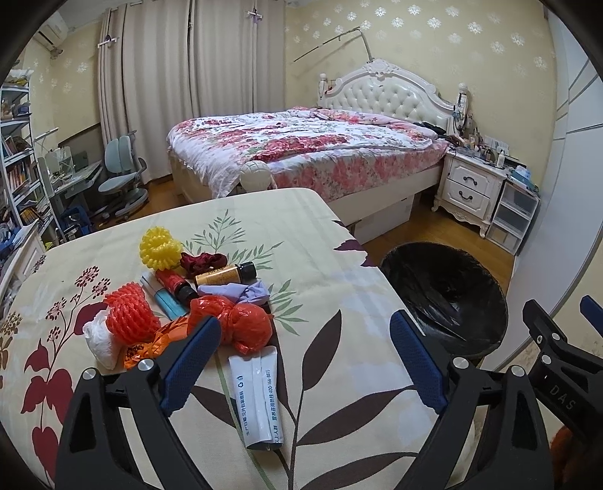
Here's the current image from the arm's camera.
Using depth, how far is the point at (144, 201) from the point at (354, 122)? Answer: Around 2165 millimetres.
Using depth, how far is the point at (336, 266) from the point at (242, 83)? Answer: Around 3180 millimetres.
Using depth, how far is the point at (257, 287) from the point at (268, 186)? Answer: Around 482 millimetres.
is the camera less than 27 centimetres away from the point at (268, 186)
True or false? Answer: False.
